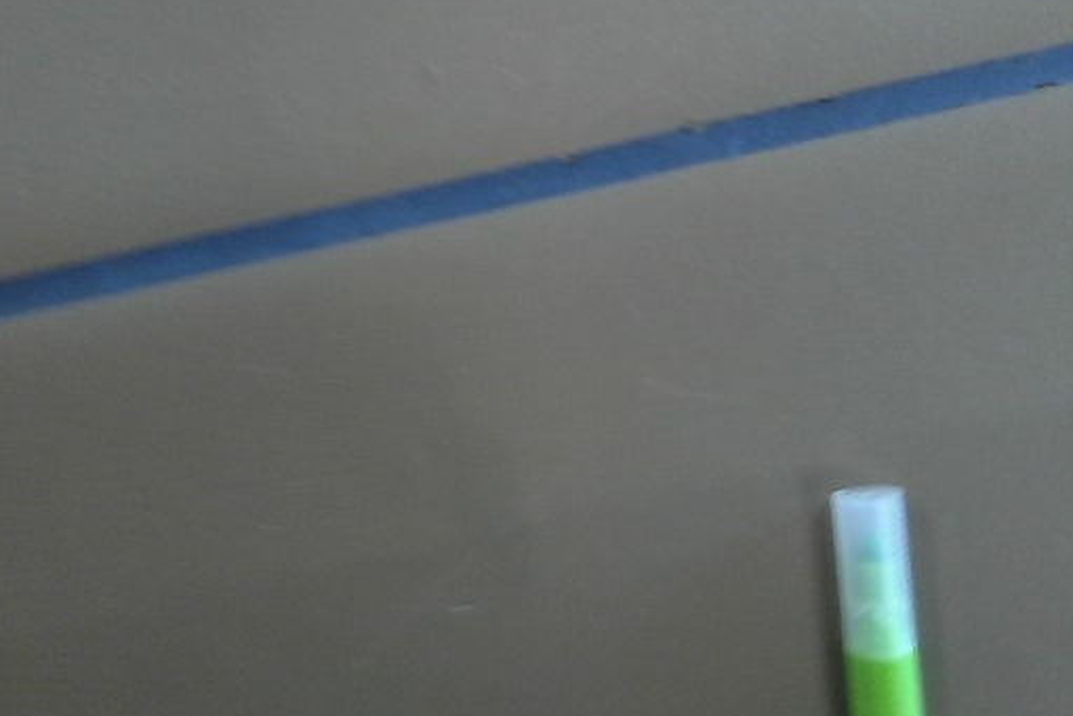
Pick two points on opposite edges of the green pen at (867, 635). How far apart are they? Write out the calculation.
Physical size ~ 1.7 cm
Edges: (842, 638), (913, 632)
Apparent size = sqrt((913 - 842)**2 + (638 - 632)**2) = 71 px
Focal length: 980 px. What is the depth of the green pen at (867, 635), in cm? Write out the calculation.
Distance from the camera = focal length * physical size / apparent size = 980 * 1.7 / 71 = 23.5 cm
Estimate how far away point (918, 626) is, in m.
0.235
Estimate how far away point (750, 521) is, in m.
0.237
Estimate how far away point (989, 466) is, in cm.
23.7
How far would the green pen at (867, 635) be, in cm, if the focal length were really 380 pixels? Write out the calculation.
Distance from the camera = focal length * physical size / apparent size = 380 * 1.7 / 71 = 9.1 cm
